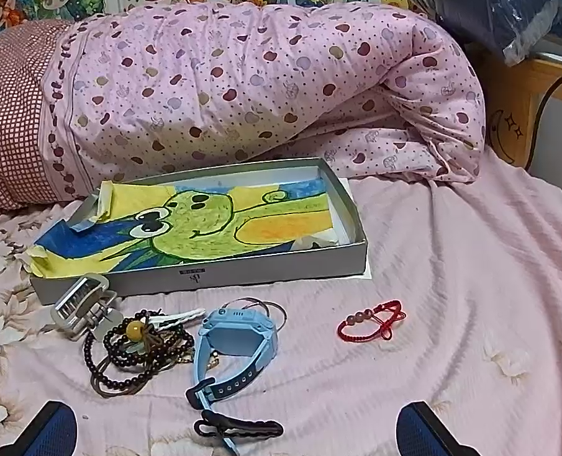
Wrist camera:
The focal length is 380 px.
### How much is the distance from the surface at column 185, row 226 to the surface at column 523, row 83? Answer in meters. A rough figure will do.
The real-world distance between the surface at column 185, row 226 and the surface at column 523, row 83 is approximately 0.57m.

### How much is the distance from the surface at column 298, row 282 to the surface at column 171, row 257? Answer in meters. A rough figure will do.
The real-world distance between the surface at column 298, row 282 and the surface at column 171, row 257 is approximately 0.15m.

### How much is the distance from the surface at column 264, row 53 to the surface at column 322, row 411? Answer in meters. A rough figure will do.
The real-world distance between the surface at column 264, row 53 and the surface at column 322, row 411 is approximately 0.47m.

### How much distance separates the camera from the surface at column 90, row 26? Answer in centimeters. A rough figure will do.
The range from the camera to the surface at column 90, row 26 is 60cm.

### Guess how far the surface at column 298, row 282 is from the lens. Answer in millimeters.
The z-distance from the camera to the surface at column 298, row 282 is 356mm.

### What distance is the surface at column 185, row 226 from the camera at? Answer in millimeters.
The camera is separated from the surface at column 185, row 226 by 472mm.

